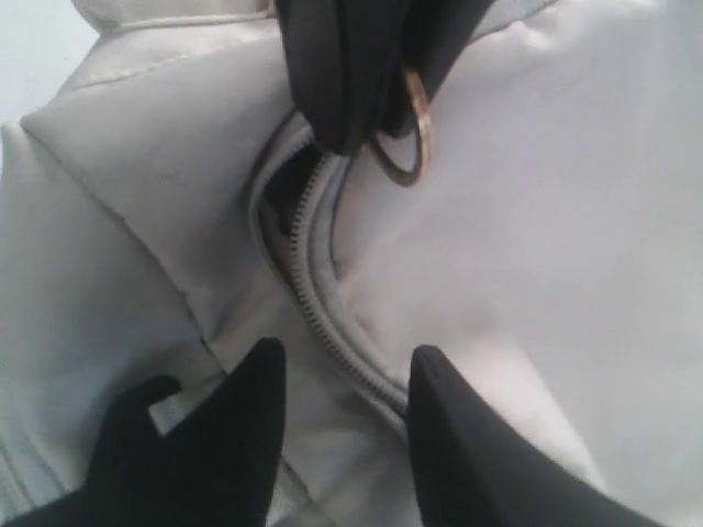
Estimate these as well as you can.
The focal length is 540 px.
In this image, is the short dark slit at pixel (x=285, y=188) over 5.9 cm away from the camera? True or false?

true

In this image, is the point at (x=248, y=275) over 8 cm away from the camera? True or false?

true

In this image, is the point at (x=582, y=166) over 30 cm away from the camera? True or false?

false

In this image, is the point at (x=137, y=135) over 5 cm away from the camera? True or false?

true

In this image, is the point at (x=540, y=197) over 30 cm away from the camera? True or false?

false

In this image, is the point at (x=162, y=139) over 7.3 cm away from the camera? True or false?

true

